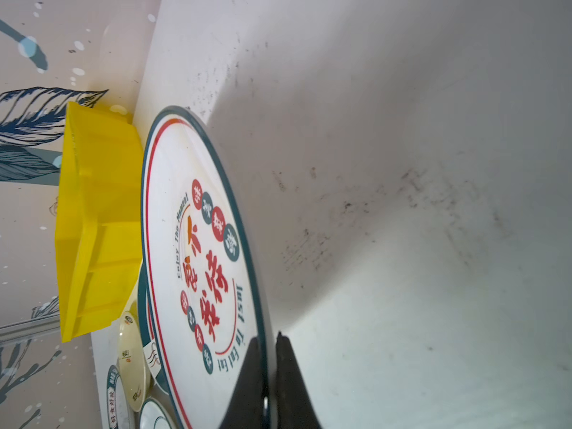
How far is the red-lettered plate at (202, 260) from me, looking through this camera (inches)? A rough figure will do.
Depth: 6in.
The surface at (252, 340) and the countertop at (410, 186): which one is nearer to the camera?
The surface at (252, 340) sits closer.
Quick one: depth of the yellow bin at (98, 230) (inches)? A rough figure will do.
It's roughly 11in from the lens.
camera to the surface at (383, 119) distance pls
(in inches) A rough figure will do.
About 6in from the camera.
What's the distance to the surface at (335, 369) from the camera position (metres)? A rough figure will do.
The camera is 0.16m from the surface at (335, 369).
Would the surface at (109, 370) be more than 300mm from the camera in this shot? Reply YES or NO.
YES
